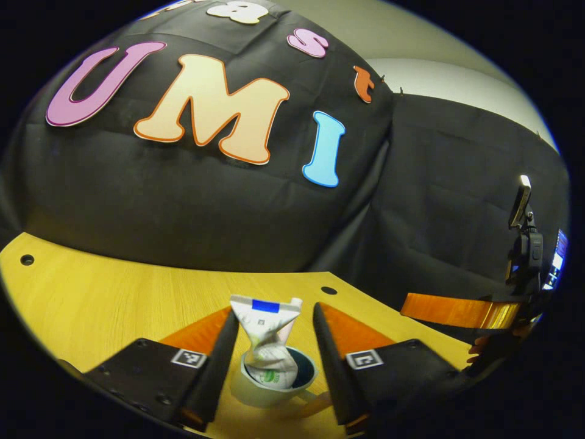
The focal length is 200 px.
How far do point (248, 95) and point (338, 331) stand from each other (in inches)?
20.93

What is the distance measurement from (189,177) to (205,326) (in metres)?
0.379

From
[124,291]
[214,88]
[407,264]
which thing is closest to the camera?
[124,291]

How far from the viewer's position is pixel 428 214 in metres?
0.593

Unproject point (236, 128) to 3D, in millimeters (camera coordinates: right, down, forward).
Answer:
(-128, -244, 402)

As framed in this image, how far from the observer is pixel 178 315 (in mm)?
252

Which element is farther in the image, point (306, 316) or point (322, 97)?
point (322, 97)

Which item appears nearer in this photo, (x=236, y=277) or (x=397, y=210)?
(x=236, y=277)

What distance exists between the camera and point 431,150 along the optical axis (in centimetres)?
57.5

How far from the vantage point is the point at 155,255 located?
37.8cm

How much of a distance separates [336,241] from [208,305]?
517 mm

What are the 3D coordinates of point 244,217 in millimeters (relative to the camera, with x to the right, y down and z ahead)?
(-121, -7, 486)

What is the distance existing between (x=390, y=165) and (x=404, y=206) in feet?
0.632

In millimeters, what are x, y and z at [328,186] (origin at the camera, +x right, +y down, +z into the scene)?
(111, -115, 592)

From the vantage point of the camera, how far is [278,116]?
455 millimetres

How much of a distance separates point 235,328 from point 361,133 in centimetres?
74.1

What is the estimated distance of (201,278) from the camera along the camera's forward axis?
0.418m

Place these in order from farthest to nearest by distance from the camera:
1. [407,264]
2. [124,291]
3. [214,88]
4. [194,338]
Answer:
[407,264] → [214,88] → [124,291] → [194,338]

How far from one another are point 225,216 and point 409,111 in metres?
0.878

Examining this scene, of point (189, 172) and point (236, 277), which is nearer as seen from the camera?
point (189, 172)

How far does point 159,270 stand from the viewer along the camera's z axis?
0.371 meters

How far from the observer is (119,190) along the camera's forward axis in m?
0.289

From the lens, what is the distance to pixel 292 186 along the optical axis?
1.725 ft
